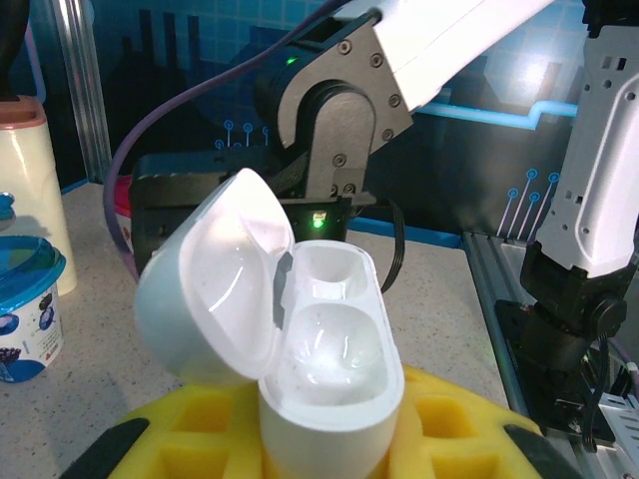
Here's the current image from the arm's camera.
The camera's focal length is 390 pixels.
Between the white charging case at [334, 370] and pixel [90, 332], the one closer to the camera is the white charging case at [334, 370].
Checking pixel [525, 371] against pixel [130, 195], the one with less depth is pixel [130, 195].
The distance from the white charging case at [334, 370] to pixel [1, 149] is 426 mm.
The Euclidean distance from pixel [90, 332] to pixel [572, 27] measures 737 mm.
When pixel [617, 146] and pixel [1, 149] are compared by camera distance, the farther is pixel [1, 149].
Between pixel [28, 354] and pixel [572, 27], the object deeper in the scene is pixel [572, 27].
